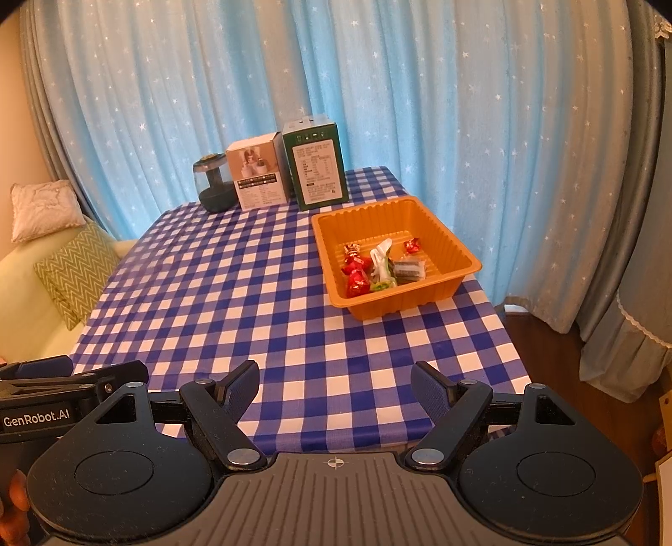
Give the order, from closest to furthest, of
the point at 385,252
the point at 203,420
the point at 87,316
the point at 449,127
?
the point at 203,420, the point at 385,252, the point at 449,127, the point at 87,316

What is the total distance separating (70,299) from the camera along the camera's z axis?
104.9cm

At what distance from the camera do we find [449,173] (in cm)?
94.6

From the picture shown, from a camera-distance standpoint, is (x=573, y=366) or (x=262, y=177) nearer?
(x=262, y=177)

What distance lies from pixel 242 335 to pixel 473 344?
1.084 feet

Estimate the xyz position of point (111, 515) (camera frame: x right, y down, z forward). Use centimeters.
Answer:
(-3.8, 3.8, 3.2)

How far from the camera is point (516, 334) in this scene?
1243 millimetres

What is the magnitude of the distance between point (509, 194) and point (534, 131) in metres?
0.25

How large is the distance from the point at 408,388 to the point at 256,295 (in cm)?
30.5

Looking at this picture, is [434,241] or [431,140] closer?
[434,241]

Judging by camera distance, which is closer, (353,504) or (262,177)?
(353,504)

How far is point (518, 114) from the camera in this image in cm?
74.3

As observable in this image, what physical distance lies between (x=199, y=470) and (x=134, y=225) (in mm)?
1699

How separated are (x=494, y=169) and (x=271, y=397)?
93.2 cm

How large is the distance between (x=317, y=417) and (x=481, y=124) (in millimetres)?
920

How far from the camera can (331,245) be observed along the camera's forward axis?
0.59 m

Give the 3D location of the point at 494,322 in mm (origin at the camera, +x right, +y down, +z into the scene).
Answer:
(222, 43, 397)

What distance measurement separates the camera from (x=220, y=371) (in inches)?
16.29

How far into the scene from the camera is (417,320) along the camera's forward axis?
429 mm

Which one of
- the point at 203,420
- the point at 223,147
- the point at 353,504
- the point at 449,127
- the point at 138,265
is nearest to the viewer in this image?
the point at 353,504

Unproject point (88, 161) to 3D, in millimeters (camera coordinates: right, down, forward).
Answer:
(-1246, -655, 1125)

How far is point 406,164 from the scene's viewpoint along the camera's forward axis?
3.220ft

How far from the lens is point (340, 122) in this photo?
0.92 meters
